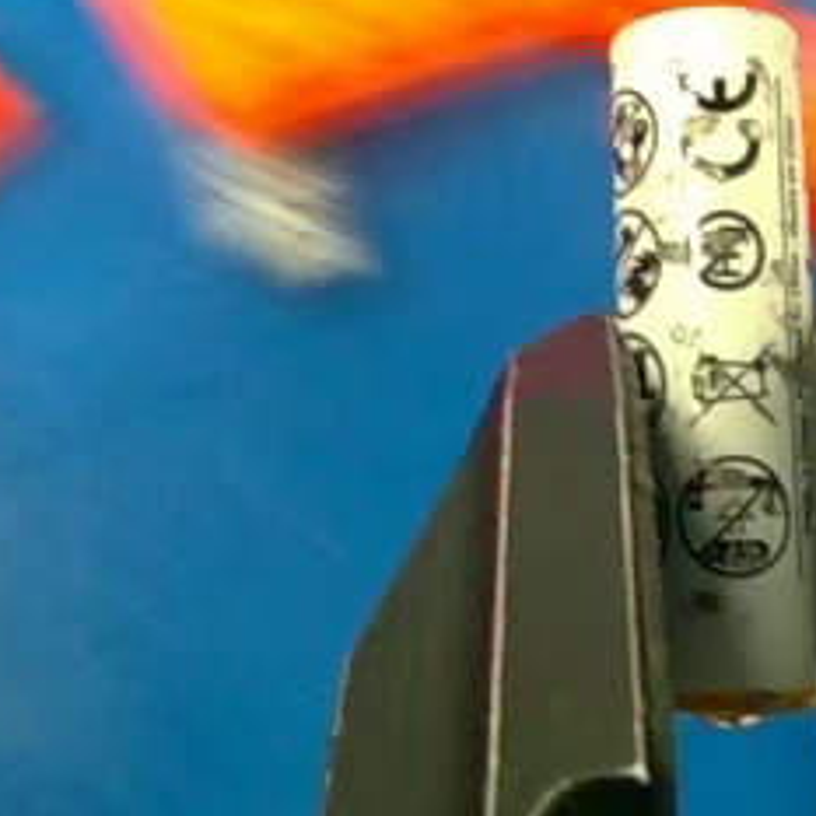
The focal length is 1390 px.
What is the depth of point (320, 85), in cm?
19.1
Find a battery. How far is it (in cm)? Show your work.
Position in the image: (709, 355)
Opposite edges: (704, 8), (731, 715)
Span in pixels = sqrt((731 - 704)^2 + (715 - 8)^2) = 708 px
Real span: about 4.9 cm
Distance = focal length * real span / span in pixels = 1390 * 4.9 / 708 = 9.6 cm
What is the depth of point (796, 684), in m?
0.088
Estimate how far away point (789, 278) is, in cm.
9.8
